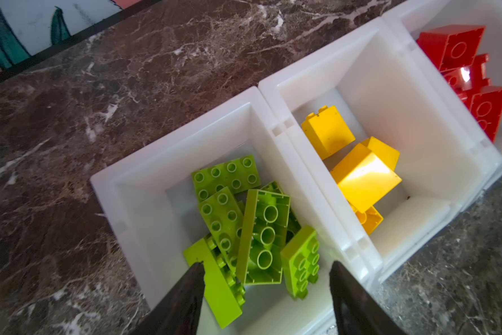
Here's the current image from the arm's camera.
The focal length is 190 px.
If every pixel's x is replaced by the image width minus x, which side of the yellow brick at column 326, row 129 does the long lime green brick at column 224, row 292 land on, left or right?
right
Numbering them 1 and 2 from the right in this photo, which gets number 1, the long lime green brick at column 224, row 292 or the taller red block at column 450, row 44?
the taller red block
If the taller red block at column 450, row 44 gets towed away from the middle of the image, which side goes first, right or left?
right
